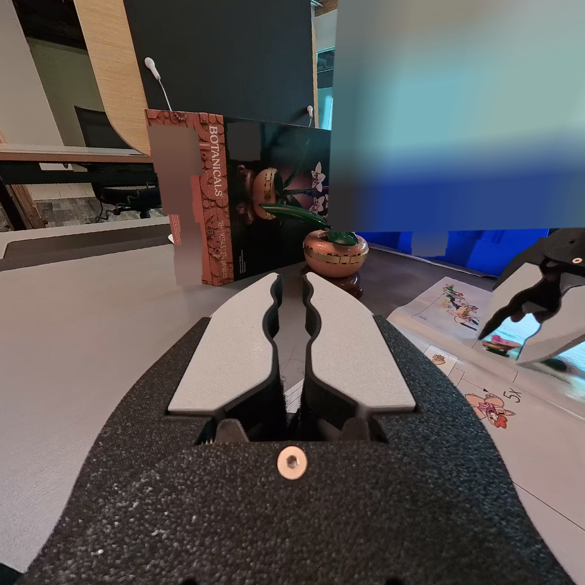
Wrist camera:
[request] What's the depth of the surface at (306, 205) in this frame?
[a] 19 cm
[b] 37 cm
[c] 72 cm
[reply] [b]
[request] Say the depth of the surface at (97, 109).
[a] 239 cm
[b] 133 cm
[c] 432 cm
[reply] [c]
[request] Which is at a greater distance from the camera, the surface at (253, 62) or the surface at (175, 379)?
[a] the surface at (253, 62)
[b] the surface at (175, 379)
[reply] [a]
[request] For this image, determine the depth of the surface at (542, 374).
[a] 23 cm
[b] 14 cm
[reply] [a]
